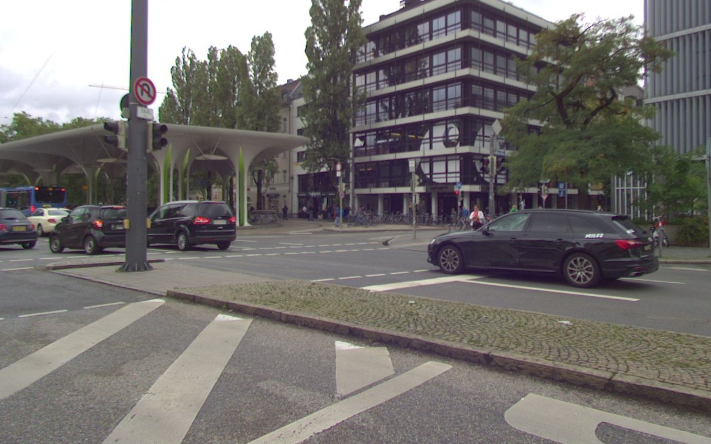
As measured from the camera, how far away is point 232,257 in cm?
1587

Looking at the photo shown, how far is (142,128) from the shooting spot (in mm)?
32885

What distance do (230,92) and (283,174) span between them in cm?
1427

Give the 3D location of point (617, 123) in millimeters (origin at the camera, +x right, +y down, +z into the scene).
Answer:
(11577, -4214, 22640)

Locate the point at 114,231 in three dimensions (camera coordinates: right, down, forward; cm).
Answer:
(-759, 29, 1665)

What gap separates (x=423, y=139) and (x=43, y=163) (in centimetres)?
3898

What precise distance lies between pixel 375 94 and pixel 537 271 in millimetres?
49886

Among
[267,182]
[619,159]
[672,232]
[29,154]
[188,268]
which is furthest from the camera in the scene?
[267,182]

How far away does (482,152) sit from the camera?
4929 centimetres

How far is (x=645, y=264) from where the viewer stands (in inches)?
347

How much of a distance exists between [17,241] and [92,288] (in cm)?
1167

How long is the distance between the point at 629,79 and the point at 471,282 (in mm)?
12691

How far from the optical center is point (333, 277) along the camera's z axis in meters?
10.8

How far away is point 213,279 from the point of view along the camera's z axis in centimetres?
998

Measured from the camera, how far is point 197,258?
15647 mm

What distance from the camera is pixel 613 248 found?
911cm

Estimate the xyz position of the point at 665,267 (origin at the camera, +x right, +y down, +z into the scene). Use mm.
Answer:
(5152, 737, 8636)

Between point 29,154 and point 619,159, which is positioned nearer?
point 619,159

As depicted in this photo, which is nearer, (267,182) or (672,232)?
(672,232)

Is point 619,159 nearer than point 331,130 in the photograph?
Yes

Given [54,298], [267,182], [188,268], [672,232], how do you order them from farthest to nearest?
1. [267,182]
2. [188,268]
3. [672,232]
4. [54,298]

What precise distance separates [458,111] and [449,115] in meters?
1.22

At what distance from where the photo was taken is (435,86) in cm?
5200
